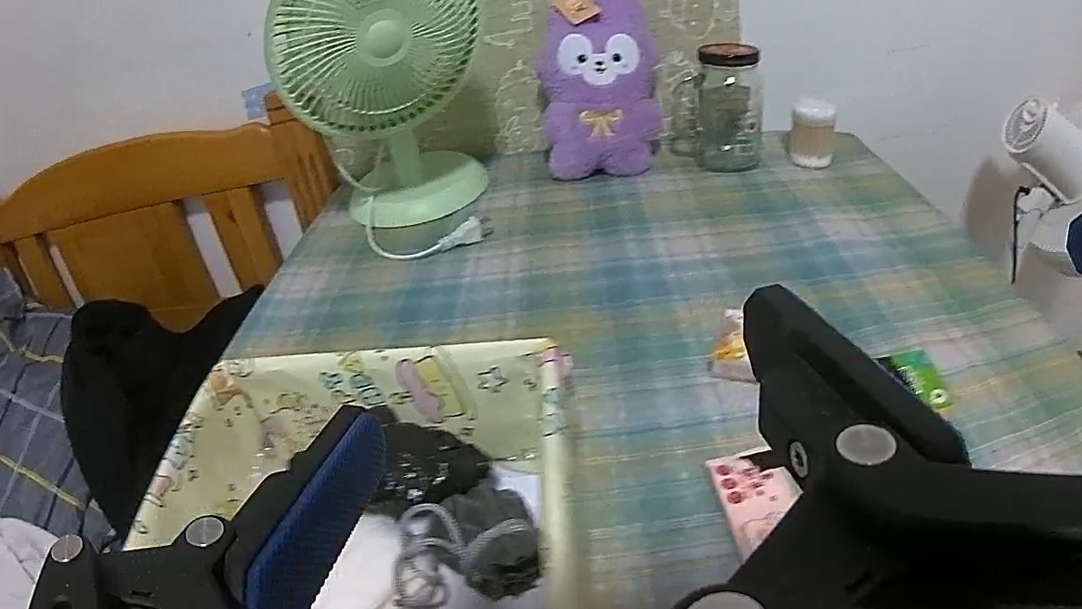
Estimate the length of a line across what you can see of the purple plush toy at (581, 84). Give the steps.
Real size ≈ 12.9 cm
Opposite edges: (542, 87), (653, 80)
Size in the image = sqrt((653 - 542)^2 + (87 - 80)^2) = 111 px
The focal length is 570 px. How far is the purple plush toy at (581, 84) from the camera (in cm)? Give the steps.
Depth = focal length * real size / size in the image = 570 * 12.9 / 111 = 66.2 cm
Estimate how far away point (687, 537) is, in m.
0.27
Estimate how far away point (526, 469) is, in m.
0.30
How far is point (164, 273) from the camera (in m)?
0.74
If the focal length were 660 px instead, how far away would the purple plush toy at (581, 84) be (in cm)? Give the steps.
Depth = focal length * real size / size in the image = 660 * 12.9 / 111 = 76.7 cm
